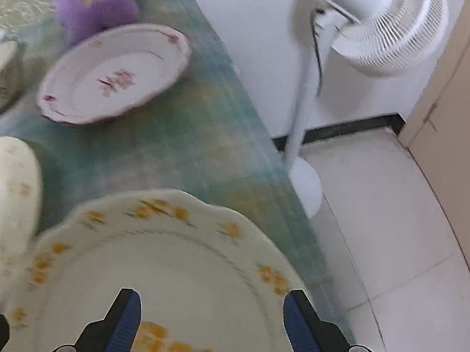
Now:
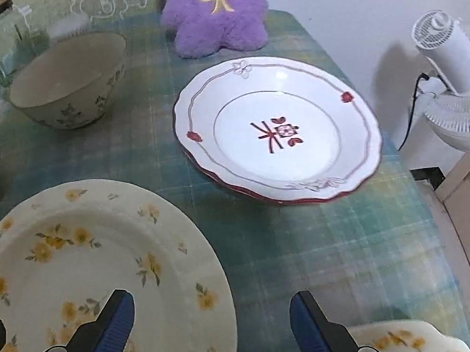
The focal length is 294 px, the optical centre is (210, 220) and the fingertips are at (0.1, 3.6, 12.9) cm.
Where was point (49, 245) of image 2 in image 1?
out of view
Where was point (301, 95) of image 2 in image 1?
[142, 48]
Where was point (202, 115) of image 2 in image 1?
[62, 82]
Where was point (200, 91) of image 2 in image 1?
[62, 66]
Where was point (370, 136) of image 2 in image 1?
[178, 61]
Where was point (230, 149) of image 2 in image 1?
[77, 101]
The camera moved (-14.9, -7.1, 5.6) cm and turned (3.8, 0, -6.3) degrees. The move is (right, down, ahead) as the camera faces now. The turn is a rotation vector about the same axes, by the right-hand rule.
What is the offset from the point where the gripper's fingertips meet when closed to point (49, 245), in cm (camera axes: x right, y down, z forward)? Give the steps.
Same point in image 1: out of view, so can't triangulate
Depth by eye ~ 19.2 cm
Right of the camera ~ -11.9 cm
Down from the camera ~ 1.8 cm
From the fingertips = (right, down, depth) - fingertips = (-11.9, 1.8, 19.2) - (0.1, 3.6, 12.9) = (-12.0, -1.8, 6.3) cm
Between the fingers? no
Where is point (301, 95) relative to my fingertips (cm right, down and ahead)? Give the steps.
Same point in image 1: (142, 48)
Lens distortion: too large to triangulate
Depth by eye ~ 26.2 cm
Right of the camera ~ 8.9 cm
Down from the camera ~ -12.5 cm
From the fingertips = (right, down, depth) - fingertips = (8.9, -12.5, 26.2) - (0.1, 3.6, 12.9) = (8.8, -16.1, 13.3) cm
Between the fingers? no
